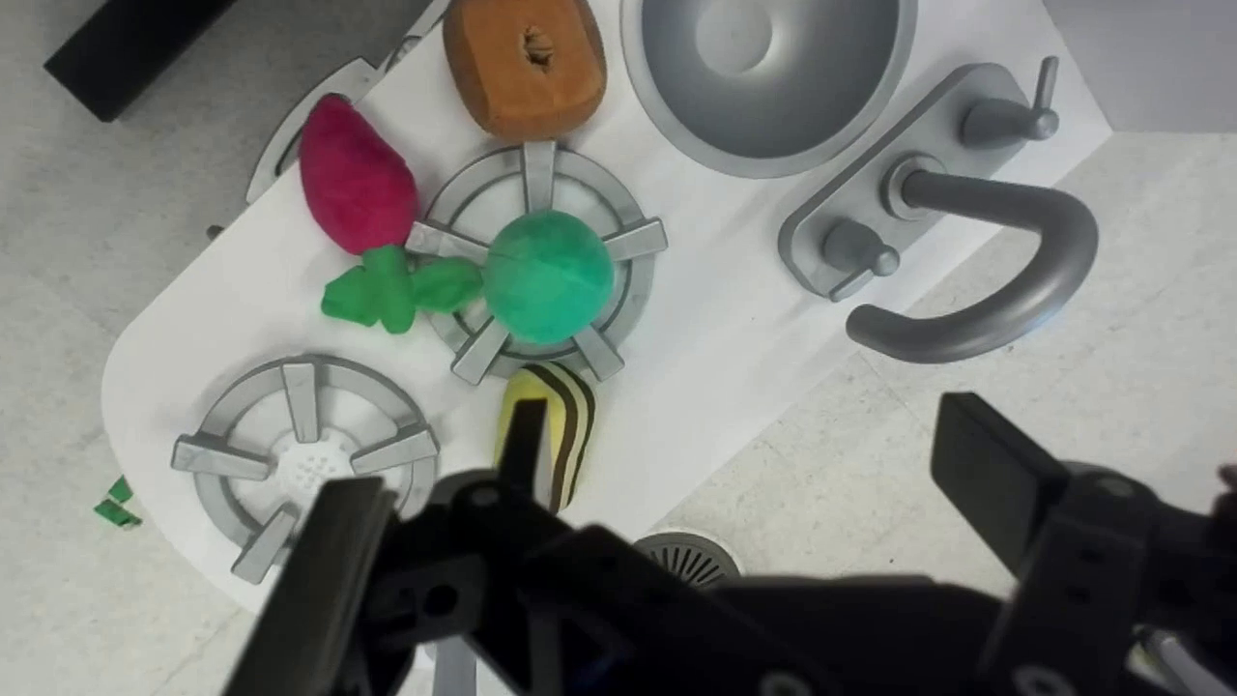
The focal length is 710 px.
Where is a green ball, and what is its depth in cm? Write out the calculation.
Location: (547, 272)
Edge pixels: (501, 231), (591, 321)
Span in the image = √((591 - 501)² + (321 - 231)²) = 127 px
Real span ≈ 6.2 cm
Distance from the camera = focal length × real span / span in the image = 710 × 6.2 / 127 = 34.7 cm
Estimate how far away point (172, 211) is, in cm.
82.7
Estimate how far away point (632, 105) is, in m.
0.373
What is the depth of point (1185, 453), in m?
1.107
